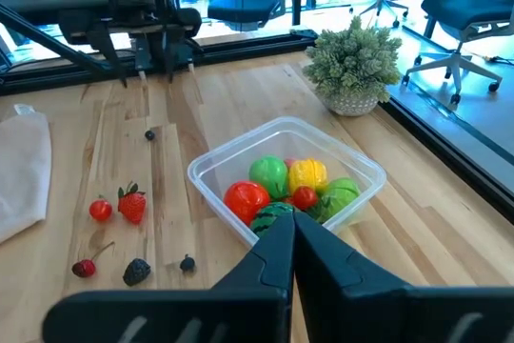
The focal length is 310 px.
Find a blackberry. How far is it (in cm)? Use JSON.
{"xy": [136, 272], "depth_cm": 31.8}
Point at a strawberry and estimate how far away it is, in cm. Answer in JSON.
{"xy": [131, 203], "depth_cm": 37.2}
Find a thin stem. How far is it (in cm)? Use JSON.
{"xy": [102, 250], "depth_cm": 35.2}
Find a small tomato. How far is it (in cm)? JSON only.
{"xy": [100, 210], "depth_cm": 37.2}
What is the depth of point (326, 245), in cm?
7.8
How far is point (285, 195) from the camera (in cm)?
37.4
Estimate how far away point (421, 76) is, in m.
2.73
